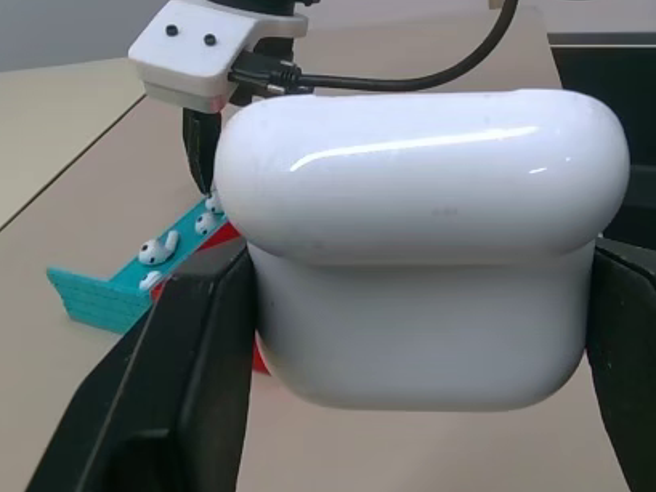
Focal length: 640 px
| measured depth of the point at 533,137 | 0.07 m |
| the white case at 427,262 depth (from camera) | 0.08 m |
| the point at 403,274 depth value | 0.09 m |
| the point at 502,101 distance from lens | 0.08 m |
| sensor-to-point at 236,85 distance | 0.30 m |
| the point at 417,172 camera range | 0.07 m |
| depth to the point at 502,193 | 0.07 m |
| the point at 364,111 depth | 0.08 m |
